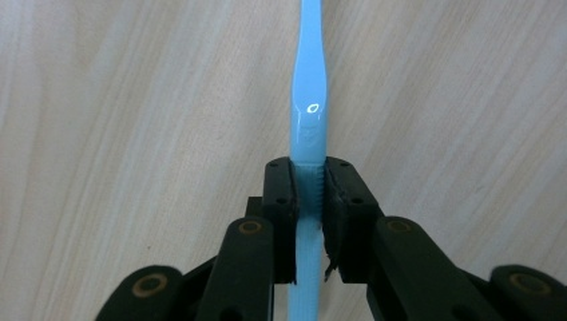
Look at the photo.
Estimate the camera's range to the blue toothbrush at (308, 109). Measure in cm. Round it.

Depth: 8 cm.

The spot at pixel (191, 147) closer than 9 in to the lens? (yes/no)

yes

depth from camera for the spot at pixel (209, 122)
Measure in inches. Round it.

5 in from the camera.

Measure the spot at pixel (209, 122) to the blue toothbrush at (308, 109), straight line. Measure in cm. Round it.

Approximately 6 cm.

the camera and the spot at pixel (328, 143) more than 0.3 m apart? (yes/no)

no

